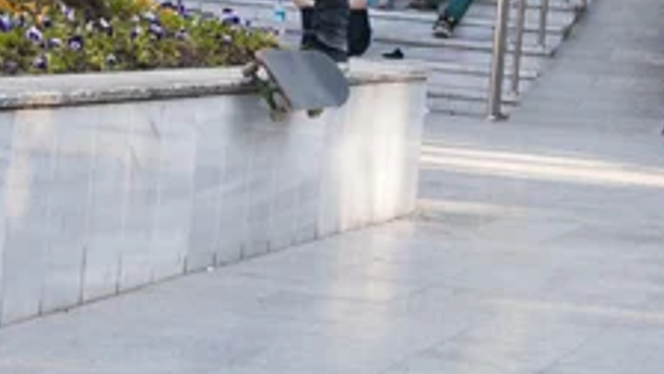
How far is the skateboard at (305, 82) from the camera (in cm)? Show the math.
Opposite edges: (248, 73), (349, 85)
Actual span ≈ 39.4 cm
Span in pixels = √((349 − 248)² + (85 − 73)²) = 102 px
Focal length ≈ 2670 px
Distance = focal length × actual span ÷ span in pixels = 2670 × 39.4 ÷ 102 = 1031.4 cm
